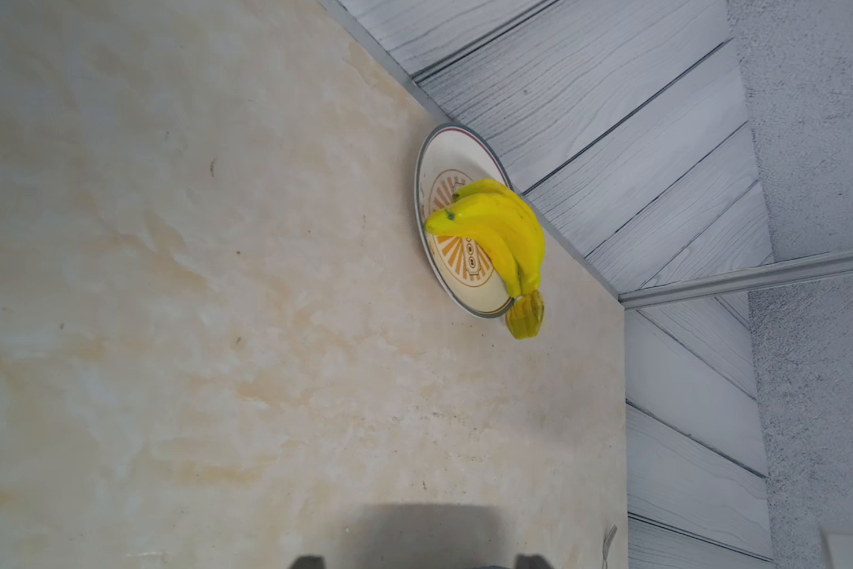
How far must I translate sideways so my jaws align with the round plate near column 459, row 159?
It's 6.4 centimeters right.
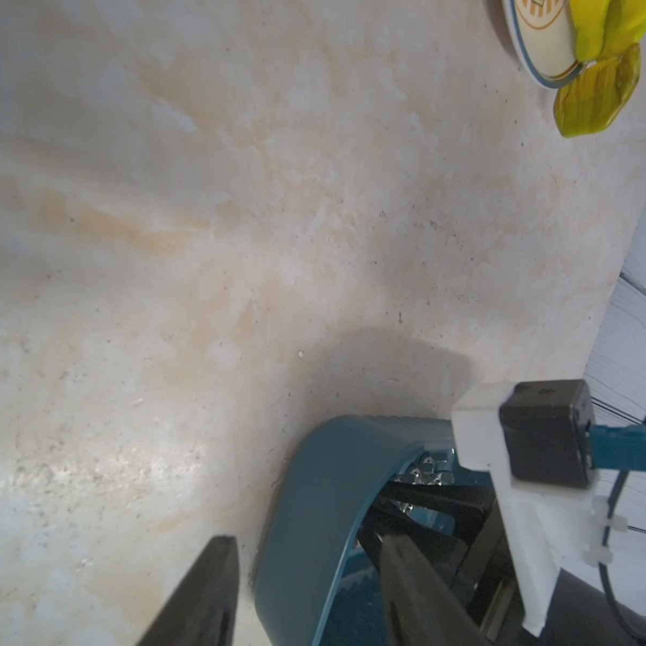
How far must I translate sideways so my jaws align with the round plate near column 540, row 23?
It's 17.1 centimeters right.
